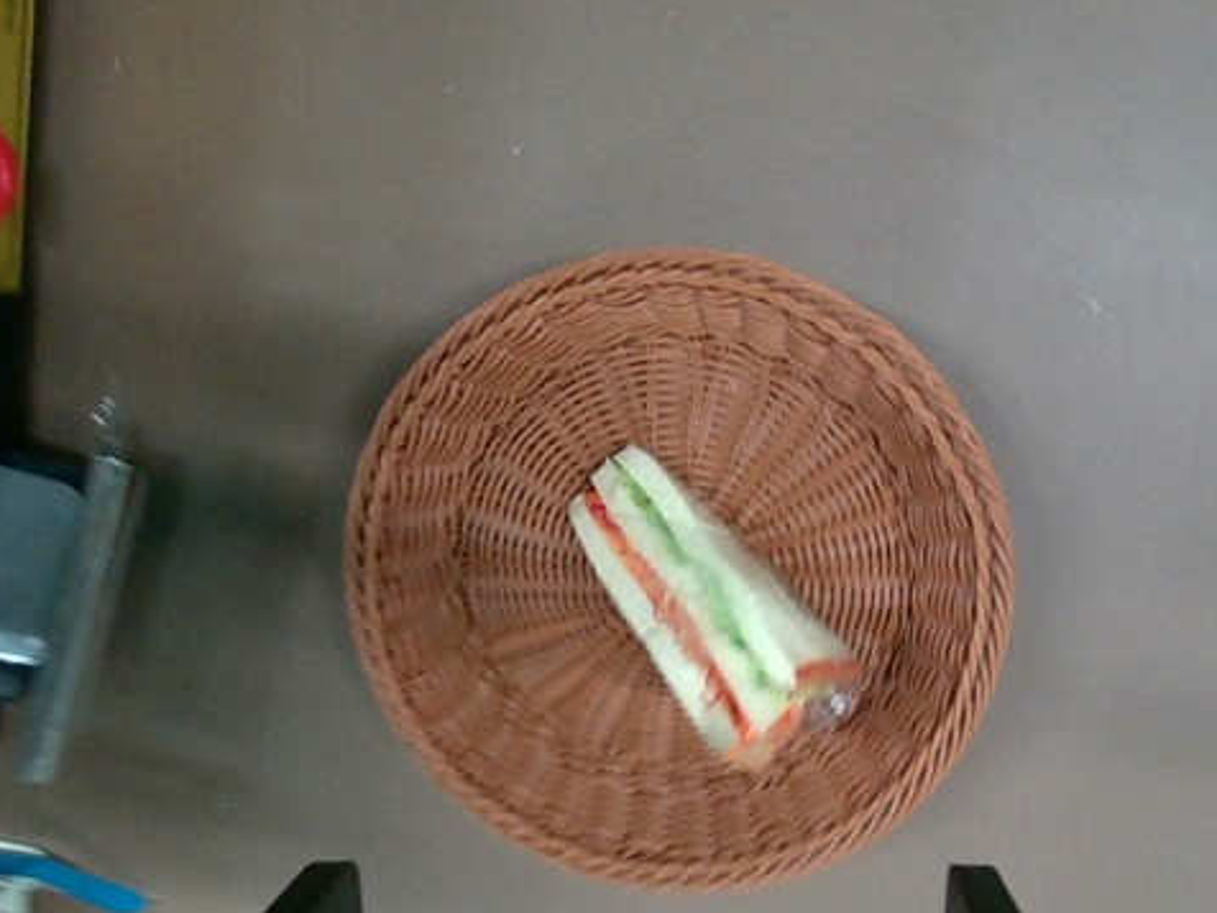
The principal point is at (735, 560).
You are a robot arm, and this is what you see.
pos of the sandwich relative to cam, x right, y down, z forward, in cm (0.5, 3.8, 37.5)
